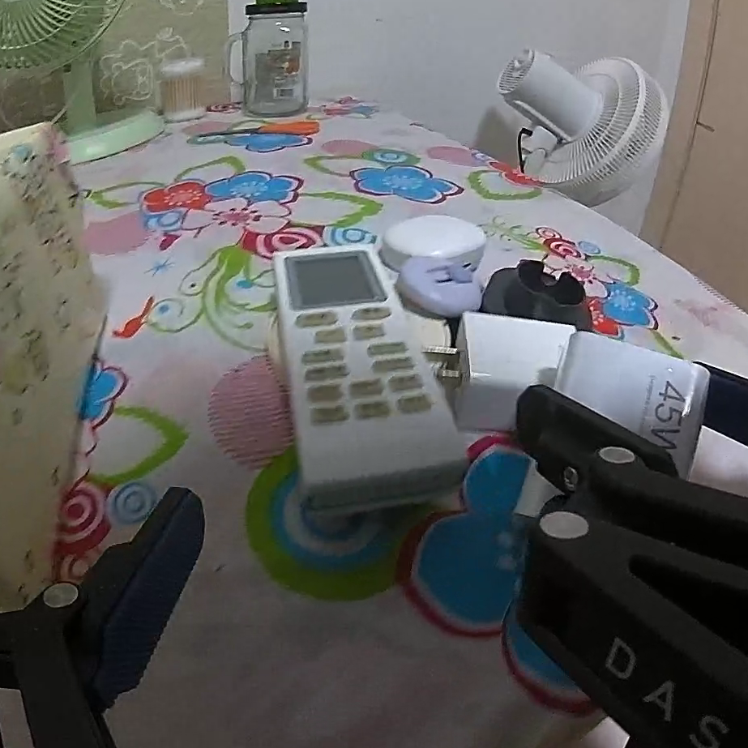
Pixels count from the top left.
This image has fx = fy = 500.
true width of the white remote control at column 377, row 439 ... 43 millimeters
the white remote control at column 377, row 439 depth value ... 132 millimeters
